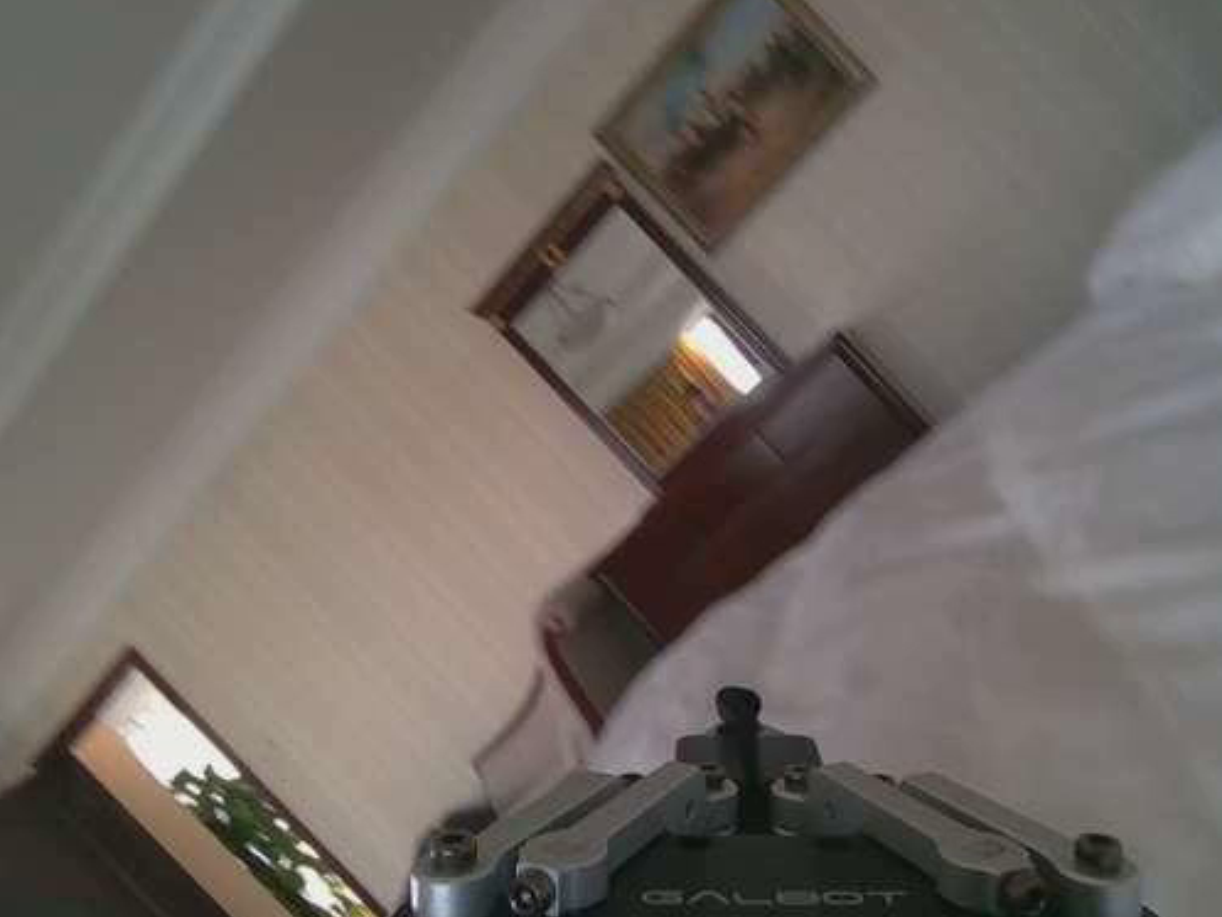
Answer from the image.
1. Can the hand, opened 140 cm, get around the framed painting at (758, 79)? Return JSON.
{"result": true}
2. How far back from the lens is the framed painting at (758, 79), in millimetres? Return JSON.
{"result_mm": 3299}
